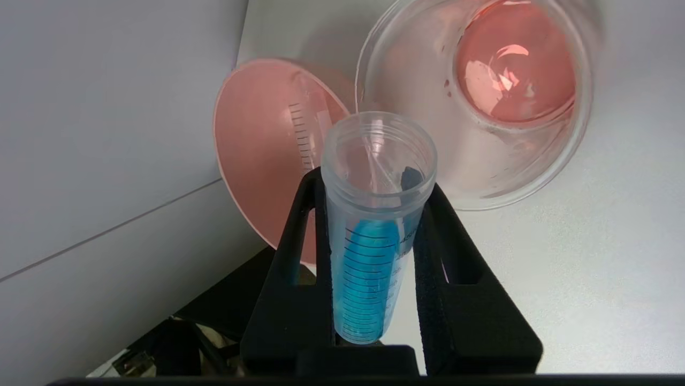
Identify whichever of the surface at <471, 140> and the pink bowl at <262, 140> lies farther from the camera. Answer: Farther: the pink bowl at <262, 140>
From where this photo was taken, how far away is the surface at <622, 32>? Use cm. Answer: About 16.4 cm.
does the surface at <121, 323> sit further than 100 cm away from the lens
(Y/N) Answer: N
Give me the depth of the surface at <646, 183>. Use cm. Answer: Estimated at 18.2 cm.
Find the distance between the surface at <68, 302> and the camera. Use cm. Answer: 37.6 cm from the camera.
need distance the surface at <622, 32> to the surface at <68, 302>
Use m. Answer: ~0.522 m
